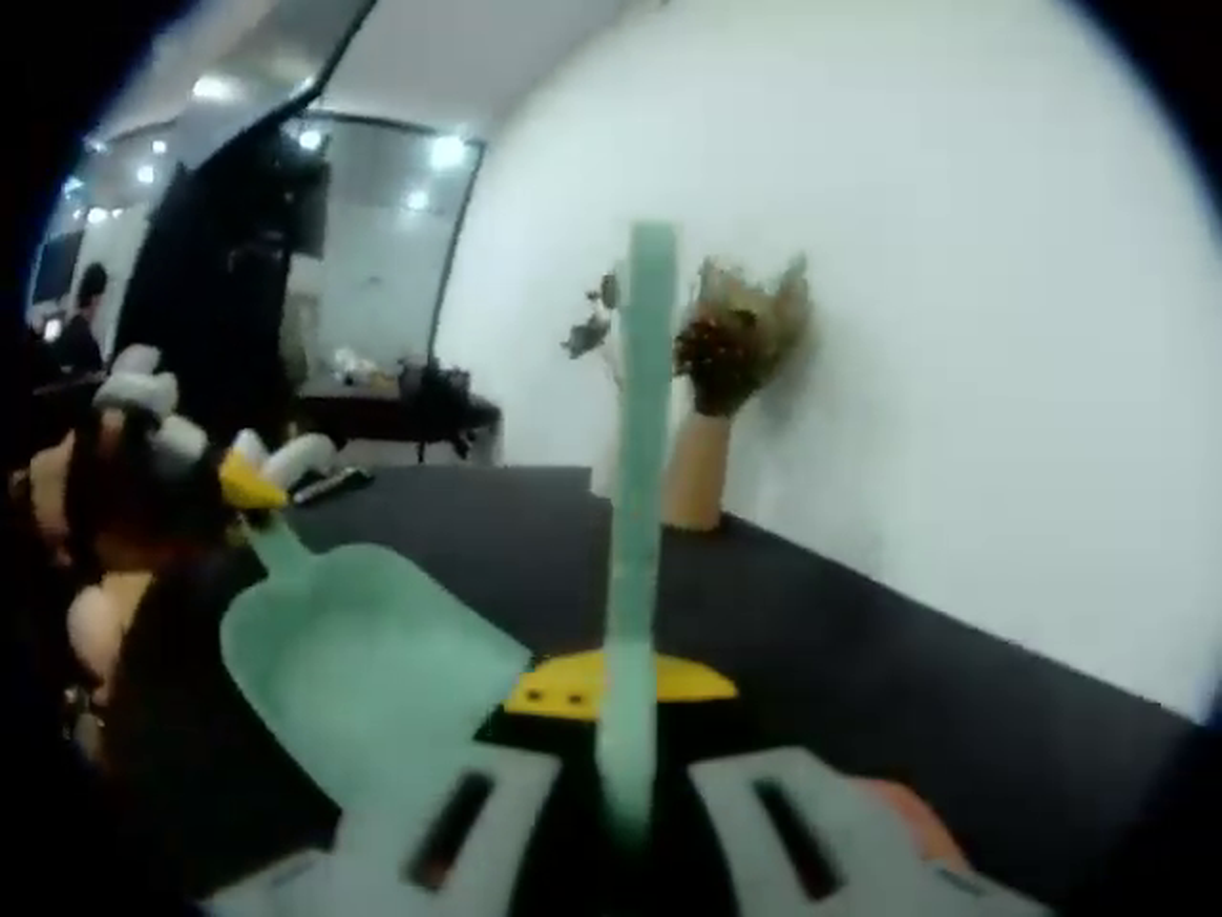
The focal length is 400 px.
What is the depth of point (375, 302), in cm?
181.1
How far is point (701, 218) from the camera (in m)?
0.635
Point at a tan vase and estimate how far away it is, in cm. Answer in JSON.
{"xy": [701, 444], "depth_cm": 46.3}
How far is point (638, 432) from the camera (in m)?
0.073
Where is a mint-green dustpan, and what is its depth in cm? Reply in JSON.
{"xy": [363, 663], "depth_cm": 15.5}
